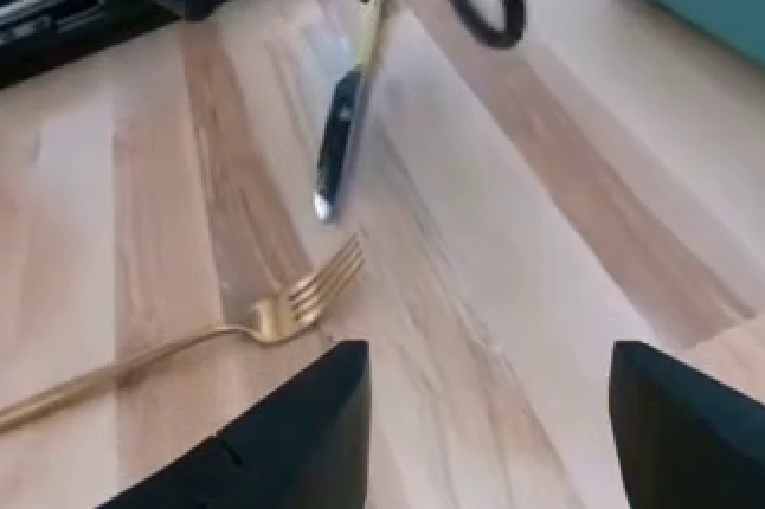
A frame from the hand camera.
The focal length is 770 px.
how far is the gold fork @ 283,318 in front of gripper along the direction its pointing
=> The approach depth from the fingertips to the gold fork @ 283,318 is about 159 mm.
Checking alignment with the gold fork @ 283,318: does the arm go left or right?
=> Aligning the TCP with the gold fork @ 283,318 requires a shift to the left.
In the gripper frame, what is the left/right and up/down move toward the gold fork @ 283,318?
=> The alignment correction needed for the gold fork @ 283,318 in the tool frame is 62 mm to the left and 70 mm down.
